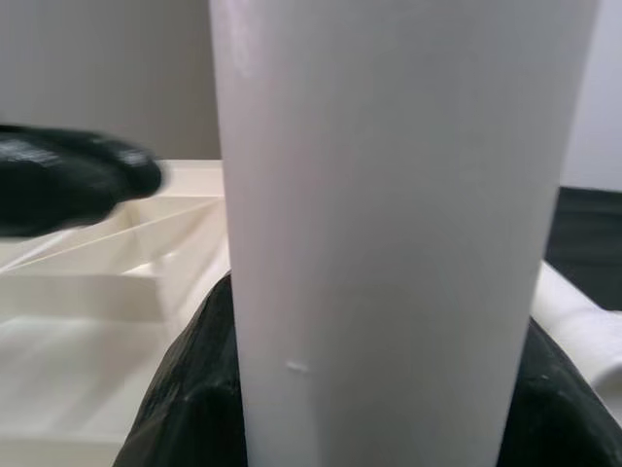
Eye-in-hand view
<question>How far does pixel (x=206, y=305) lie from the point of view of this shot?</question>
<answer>7.0 centimetres</answer>
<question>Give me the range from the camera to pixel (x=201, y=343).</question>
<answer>6.2 centimetres</answer>
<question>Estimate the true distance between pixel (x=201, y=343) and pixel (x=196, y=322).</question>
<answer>0.6 centimetres</answer>
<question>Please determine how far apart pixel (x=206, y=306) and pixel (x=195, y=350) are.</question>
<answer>0.9 centimetres</answer>
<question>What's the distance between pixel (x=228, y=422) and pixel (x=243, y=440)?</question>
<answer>0.5 centimetres</answer>
